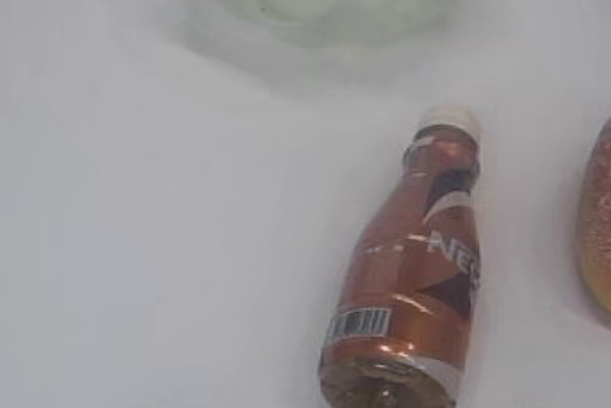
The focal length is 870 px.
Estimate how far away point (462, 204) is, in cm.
39.0
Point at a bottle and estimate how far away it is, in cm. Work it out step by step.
Pixel: (407, 300)
Edge pixels: (351, 257), (478, 285)
Span in the image = sqrt((478 - 351)**2 + (285 - 257)**2) = 130 px
Real span ~ 5.4 cm
Depth = focal length * real span / span in the image = 870 * 5.4 / 130 = 36.1 cm
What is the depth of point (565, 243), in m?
0.44
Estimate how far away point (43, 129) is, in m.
0.47
